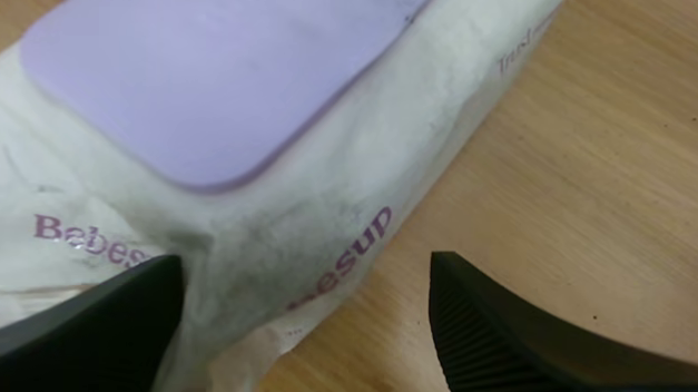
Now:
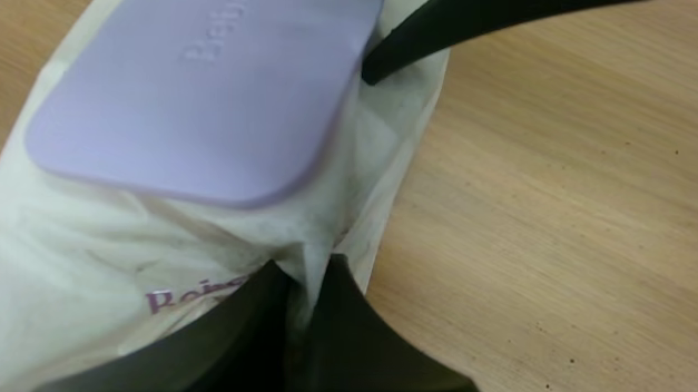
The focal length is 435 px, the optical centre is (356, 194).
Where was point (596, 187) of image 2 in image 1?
[651, 159]
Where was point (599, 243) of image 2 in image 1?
[644, 213]
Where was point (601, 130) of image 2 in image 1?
[668, 103]
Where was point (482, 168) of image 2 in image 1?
[537, 125]
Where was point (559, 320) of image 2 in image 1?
[589, 278]
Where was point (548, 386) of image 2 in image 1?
hidden
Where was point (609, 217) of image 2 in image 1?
[659, 190]
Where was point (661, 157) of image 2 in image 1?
out of view
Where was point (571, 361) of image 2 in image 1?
[594, 317]
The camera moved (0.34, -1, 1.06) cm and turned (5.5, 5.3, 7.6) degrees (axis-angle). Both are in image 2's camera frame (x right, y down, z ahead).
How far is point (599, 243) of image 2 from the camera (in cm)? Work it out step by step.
Same point in image 1: (644, 213)
Lens distortion: small
Corrected for the turn = (644, 213) rotated by (-5.5, -5.3, -7.6) degrees = (593, 219)
Disparity in y = 219 - 243 = -24 px
Pixels from centre = 219 - 194 = 25 px
Depth = (focal length * move down - pixels from centre * move ahead) / disparity = (435 * (-1) - 25 * 1.06) / (-24) = (-435 - 26.5) / (-24) = -461.5 / (-24) = 19.2 cm
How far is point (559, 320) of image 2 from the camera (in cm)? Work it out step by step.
Same point in image 1: (589, 278)
Lens distortion: small
Corrected for the turn = (589, 278) rotated by (-5.5, -5.3, -7.6) degrees = (555, 289)
Disparity in y = 289 - 320 = -31 px
Pixels from centre = 289 - 194 = 95 px
Depth = (focal length * move down - pixels from centre * move ahead) / disparity = (435 * (-1) - 95 * 1.06) / (-31) = (-435 - 100.7) / (-31) = -535.7 / (-31) = 17.3 cm
